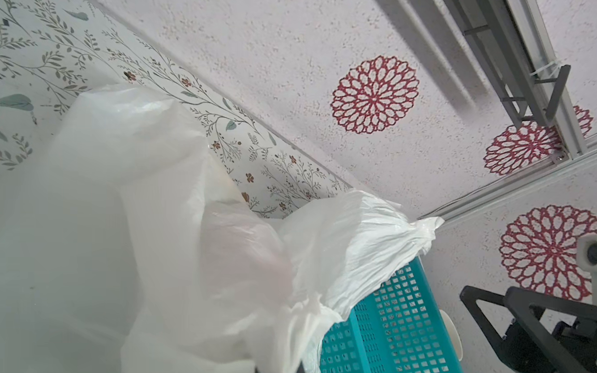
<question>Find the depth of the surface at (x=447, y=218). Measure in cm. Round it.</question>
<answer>It's 91 cm away.</answer>
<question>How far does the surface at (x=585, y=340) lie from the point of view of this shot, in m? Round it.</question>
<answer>Its depth is about 0.24 m.</answer>
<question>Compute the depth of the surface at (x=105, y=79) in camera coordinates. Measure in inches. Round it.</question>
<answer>Somewhere near 14 in.</answer>
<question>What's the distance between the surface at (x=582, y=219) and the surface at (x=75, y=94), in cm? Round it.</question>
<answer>roughly 98 cm</answer>
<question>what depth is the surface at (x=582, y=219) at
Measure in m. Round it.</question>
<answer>Roughly 0.70 m.</answer>
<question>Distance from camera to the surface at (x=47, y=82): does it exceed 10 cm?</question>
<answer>Yes.</answer>
